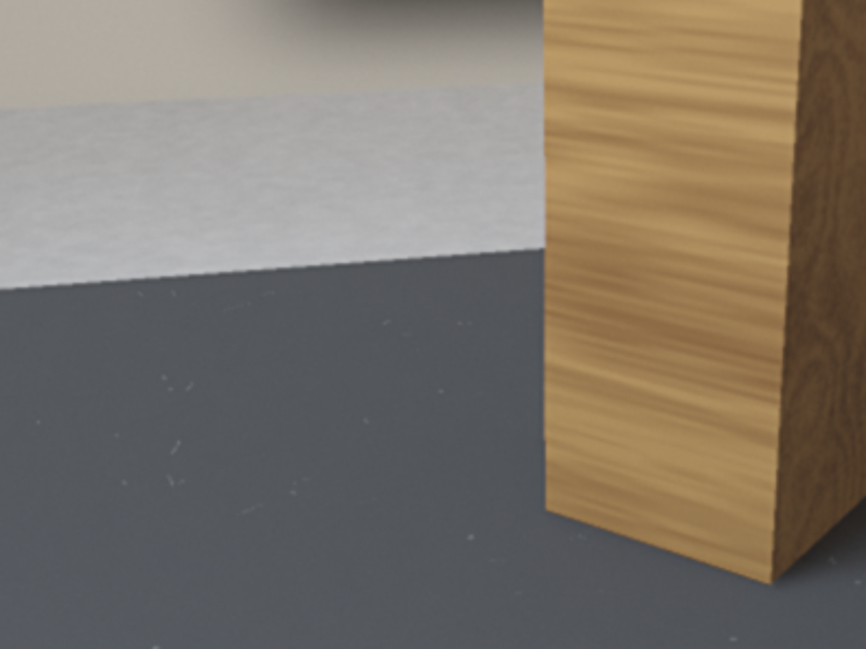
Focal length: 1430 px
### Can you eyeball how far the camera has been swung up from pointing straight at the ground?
70 deg.

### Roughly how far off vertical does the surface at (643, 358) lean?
0 deg.

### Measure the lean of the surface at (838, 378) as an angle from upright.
0 deg.

